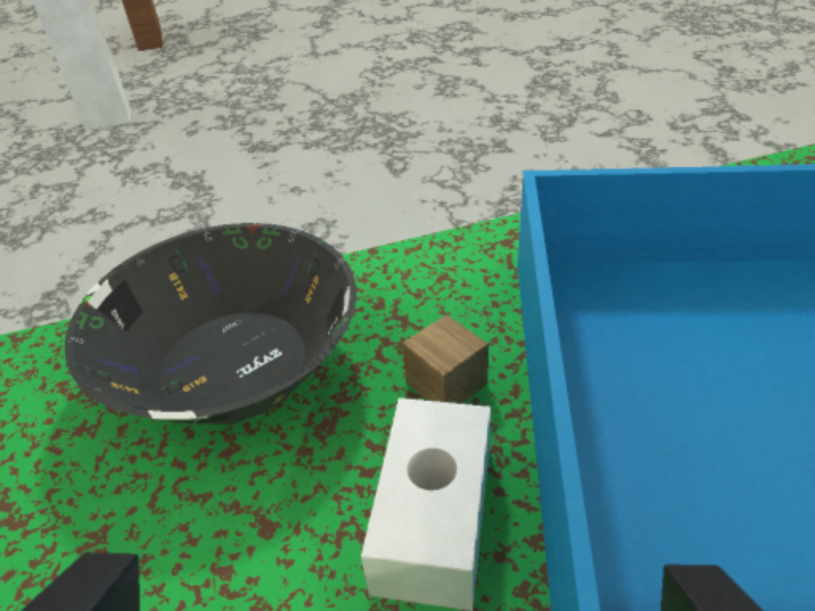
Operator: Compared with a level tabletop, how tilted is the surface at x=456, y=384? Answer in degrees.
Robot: 90
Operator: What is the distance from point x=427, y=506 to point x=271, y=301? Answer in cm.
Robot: 18.2
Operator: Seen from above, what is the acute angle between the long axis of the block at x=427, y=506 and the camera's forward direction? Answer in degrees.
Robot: 13
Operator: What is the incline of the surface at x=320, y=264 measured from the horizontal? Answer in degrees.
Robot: 56
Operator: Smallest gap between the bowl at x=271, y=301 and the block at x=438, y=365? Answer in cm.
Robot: 2.9
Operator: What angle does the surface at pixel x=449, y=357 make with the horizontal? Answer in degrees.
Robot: 1
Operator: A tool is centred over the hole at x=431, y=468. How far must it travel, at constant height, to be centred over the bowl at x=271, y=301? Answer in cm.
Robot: 14.6
